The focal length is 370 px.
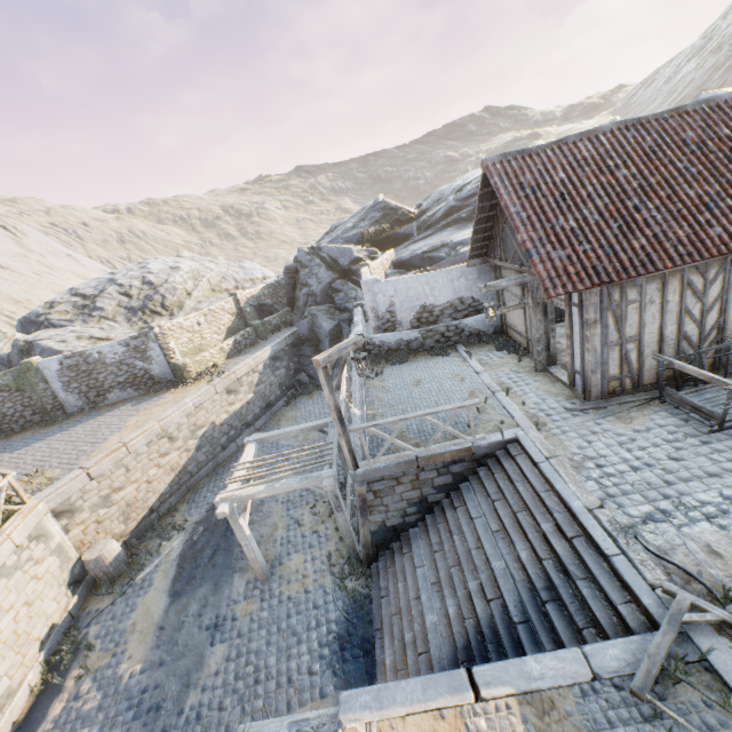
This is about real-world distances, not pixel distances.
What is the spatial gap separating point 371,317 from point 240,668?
11.6m

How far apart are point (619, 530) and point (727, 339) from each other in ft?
19.2

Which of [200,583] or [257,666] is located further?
[200,583]

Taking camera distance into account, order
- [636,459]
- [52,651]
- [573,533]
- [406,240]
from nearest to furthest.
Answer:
[573,533], [636,459], [52,651], [406,240]

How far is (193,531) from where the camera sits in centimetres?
1330

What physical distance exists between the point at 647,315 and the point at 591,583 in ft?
19.4

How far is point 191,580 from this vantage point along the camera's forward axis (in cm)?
1125

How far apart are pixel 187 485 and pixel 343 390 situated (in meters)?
9.81

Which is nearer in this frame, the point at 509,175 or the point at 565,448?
the point at 565,448

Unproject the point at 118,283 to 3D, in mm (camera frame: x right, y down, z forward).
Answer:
(-18161, -6082, 26844)

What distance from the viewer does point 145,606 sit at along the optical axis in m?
10.8

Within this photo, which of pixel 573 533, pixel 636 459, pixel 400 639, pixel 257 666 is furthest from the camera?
pixel 257 666

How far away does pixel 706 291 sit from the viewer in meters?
7.96

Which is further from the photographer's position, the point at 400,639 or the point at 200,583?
the point at 200,583

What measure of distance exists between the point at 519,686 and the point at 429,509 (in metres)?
5.04

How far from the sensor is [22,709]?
350 inches

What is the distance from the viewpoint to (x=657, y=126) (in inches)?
360

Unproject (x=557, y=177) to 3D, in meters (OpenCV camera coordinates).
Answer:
(4.72, -4.63, 9.01)

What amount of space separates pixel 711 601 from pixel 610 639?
134 centimetres

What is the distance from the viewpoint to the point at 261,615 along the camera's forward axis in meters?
9.60

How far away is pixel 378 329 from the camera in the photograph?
598 inches

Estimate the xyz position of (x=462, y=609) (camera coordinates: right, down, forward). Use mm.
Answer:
(1821, 4578, 6895)

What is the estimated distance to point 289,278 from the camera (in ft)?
84.9
